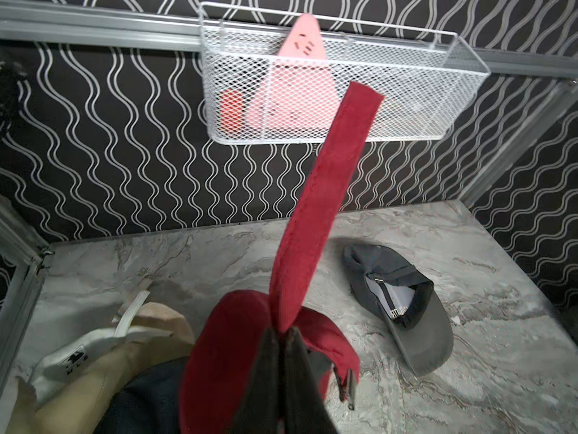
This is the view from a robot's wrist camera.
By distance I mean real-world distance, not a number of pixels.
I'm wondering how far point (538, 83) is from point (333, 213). ~795 millimetres
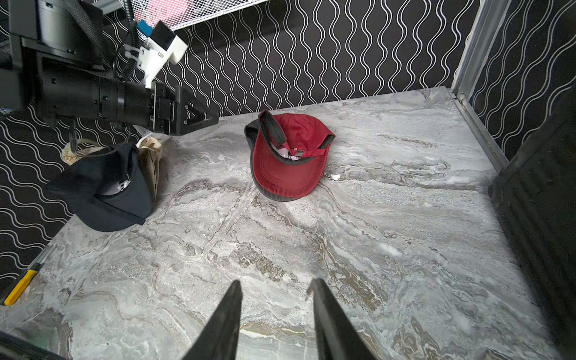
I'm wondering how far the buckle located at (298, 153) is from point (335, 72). ~314 millimetres
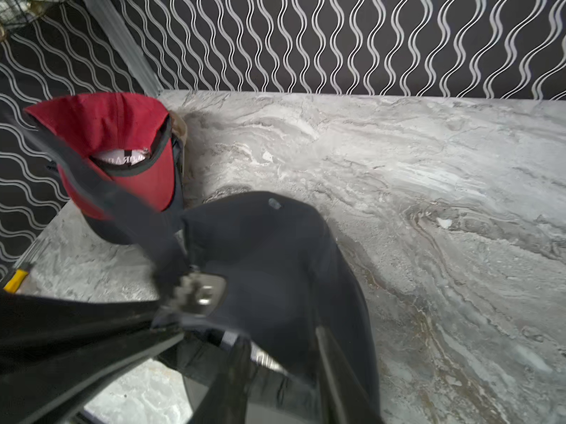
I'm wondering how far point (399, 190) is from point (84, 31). ~868 millimetres
